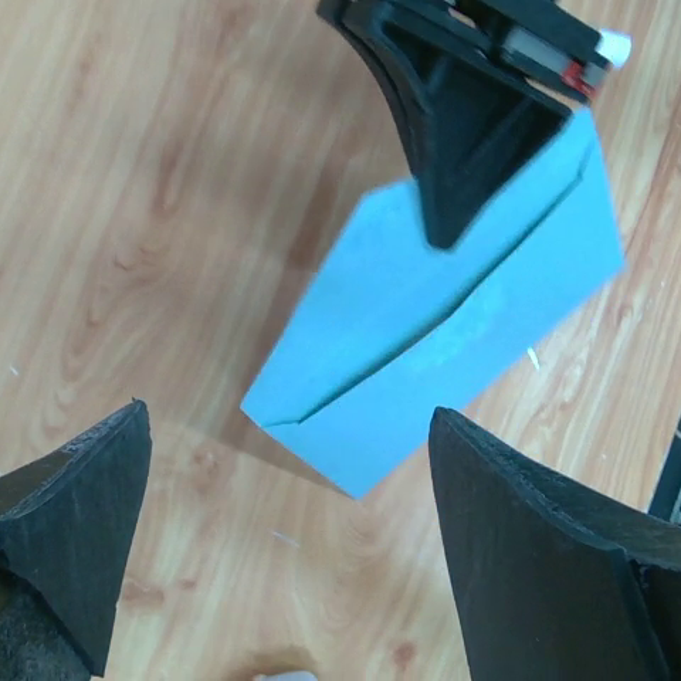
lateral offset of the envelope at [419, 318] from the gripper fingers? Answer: Measured left/right from the fingertips, the envelope at [419, 318] sits 2.5in to the right.
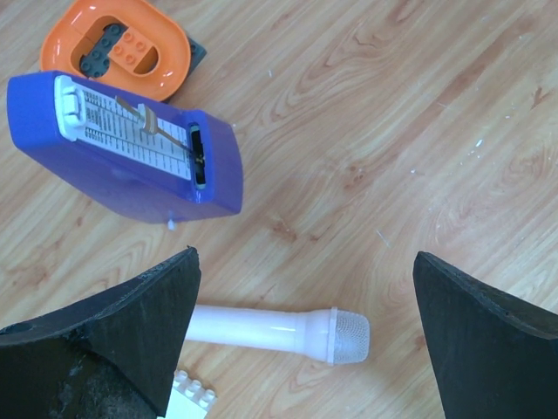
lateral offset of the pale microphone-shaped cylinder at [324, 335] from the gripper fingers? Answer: Measured left/right from the fingertips, the pale microphone-shaped cylinder at [324, 335] sits 0.6in to the right.
